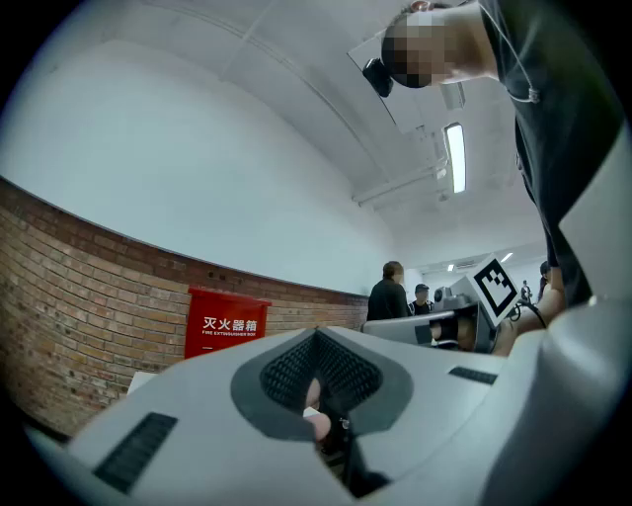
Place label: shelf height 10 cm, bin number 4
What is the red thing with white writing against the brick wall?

A fire extinguisher box

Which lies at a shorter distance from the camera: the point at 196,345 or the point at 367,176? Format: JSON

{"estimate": "point at 196,345"}

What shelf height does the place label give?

The label gives a shelf height of 10 cm.

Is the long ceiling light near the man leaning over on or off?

On

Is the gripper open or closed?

The gripper looks partly open, with a gap between its jaws.

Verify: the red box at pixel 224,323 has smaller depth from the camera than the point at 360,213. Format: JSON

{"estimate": true}

